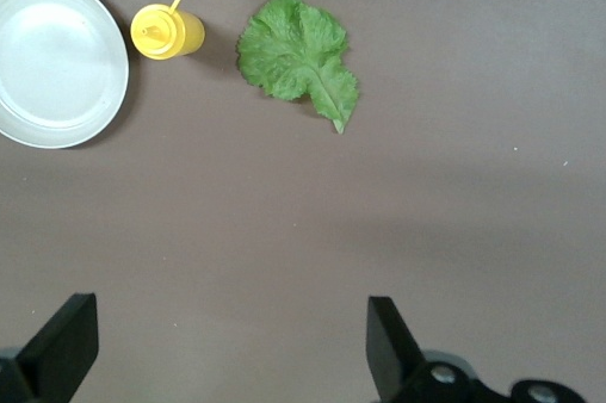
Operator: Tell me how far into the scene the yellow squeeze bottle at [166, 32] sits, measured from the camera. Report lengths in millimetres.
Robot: 388 mm
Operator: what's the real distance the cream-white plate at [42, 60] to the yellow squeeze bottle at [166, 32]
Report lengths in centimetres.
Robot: 23.5 cm
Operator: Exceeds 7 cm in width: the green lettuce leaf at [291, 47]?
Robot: yes
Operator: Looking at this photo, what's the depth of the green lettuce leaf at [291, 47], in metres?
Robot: 0.521 m
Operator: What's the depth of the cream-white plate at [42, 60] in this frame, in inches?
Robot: 21.3 in
